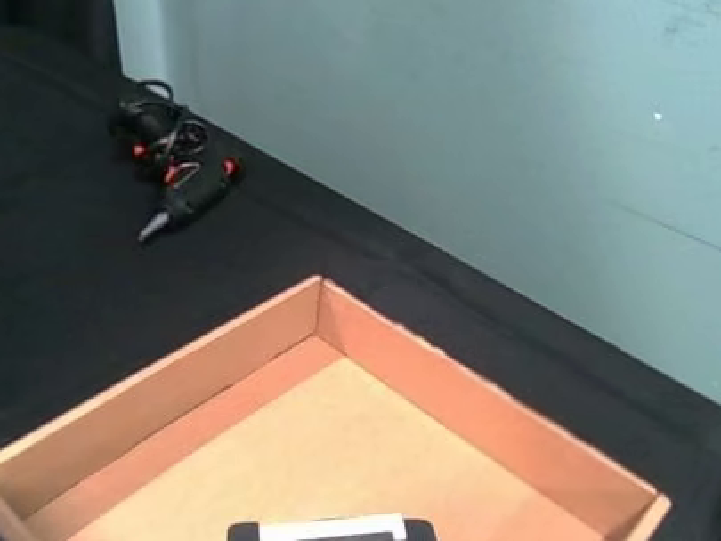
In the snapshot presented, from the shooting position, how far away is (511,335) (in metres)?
0.433

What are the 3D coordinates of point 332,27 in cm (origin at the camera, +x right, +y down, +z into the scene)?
(-3.6, -28.9, 85.5)

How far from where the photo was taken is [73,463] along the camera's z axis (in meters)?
0.291

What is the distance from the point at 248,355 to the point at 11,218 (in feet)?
0.723

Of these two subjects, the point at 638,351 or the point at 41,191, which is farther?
the point at 638,351

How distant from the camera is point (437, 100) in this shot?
794 mm

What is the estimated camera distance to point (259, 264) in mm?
458

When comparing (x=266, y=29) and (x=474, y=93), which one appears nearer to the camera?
(x=474, y=93)

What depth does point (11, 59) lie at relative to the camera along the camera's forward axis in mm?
671

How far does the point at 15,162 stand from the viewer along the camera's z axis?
517 millimetres

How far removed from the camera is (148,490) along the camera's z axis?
0.302m

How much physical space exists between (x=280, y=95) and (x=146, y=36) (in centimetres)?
28.2

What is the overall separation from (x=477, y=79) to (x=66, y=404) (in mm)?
558

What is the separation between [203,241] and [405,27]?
0.426m

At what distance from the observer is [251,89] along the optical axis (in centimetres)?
99.0

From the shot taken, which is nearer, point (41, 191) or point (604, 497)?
point (604, 497)

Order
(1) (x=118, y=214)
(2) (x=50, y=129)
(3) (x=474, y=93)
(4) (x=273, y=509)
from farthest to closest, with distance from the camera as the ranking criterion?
1. (3) (x=474, y=93)
2. (2) (x=50, y=129)
3. (1) (x=118, y=214)
4. (4) (x=273, y=509)

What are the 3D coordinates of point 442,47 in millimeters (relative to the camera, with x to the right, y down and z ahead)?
(83, -233, 764)

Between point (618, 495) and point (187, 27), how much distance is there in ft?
3.057

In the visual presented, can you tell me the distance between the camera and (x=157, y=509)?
295 millimetres

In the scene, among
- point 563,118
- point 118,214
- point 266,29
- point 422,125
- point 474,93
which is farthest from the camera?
point 266,29

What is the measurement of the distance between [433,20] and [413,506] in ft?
1.884

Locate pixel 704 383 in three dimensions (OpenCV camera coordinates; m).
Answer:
(0.330, 0.111, 0.712)
